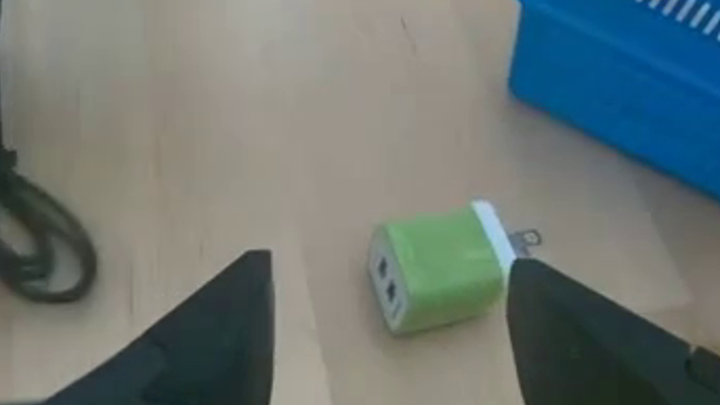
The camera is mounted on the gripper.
Input: Which is the more faraway one, the spot at (634,340) or the small green charger plug seen at (437,269)? Reply in plain English.
Output: Given the spot at (634,340) and the small green charger plug seen at (437,269), the farther one from the lens is the small green charger plug seen at (437,269).
Input: How far is the spot at (370,210) from me, looking through this camera? Reply in plain English.
Output: The range from the camera to the spot at (370,210) is 25.5 cm.
Input: Not the pixel distance, the real one: how far is the small green charger plug seen at (437,269) from the spot at (634,340)? Reply in plain English.
Output: The vector from the small green charger plug seen at (437,269) to the spot at (634,340) has a length of 13.3 cm.
Input: What depth would a depth sensor at the camera report for the spot at (345,166)? Reply in plain English.
Output: In this image, the depth of the spot at (345,166) is roughly 26.4 cm.
Input: Please estimate how far the spot at (370,210) lies from the spot at (567,236). Reply in plain English.
Output: The segment joining the spot at (370,210) and the spot at (567,236) has a length of 7.7 cm.
